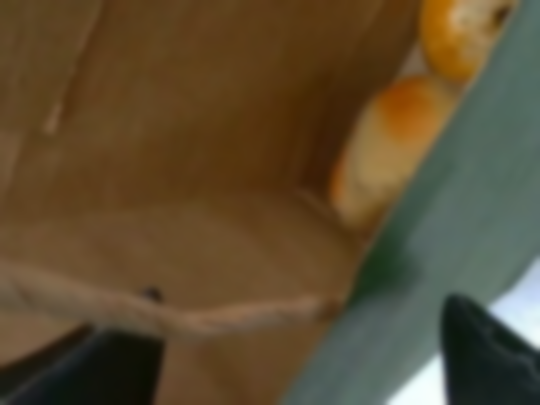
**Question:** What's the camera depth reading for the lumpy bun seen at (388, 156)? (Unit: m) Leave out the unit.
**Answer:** 0.306

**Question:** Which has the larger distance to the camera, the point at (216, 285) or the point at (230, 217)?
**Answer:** point at (230, 217)

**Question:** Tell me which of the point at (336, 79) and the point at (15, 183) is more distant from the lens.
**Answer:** point at (336, 79)

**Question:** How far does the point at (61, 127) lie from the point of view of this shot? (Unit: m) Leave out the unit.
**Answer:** 0.205

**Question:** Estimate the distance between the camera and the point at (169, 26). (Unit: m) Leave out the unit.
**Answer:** 0.219

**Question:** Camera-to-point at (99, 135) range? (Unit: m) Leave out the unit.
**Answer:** 0.218

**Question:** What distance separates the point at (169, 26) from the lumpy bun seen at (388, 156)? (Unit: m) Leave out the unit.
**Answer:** 0.124

